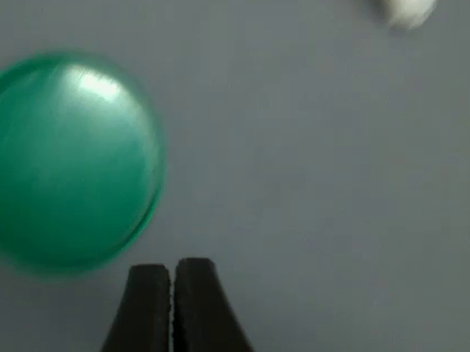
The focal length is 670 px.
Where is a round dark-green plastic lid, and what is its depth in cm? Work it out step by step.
Location: (60, 153)
Opposite edges: (8, 70), (113, 255)
Size in pixels = sqrt((113 - 8)**2 + (255 - 70)**2) = 213 px
Actual size ~ 8.9 cm
Distance from the camera = focal length * actual size / size in pixels = 670 * 8.9 / 213 = 28.0 cm
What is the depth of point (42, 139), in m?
0.285
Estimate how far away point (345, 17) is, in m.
0.278
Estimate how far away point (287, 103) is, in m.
0.280
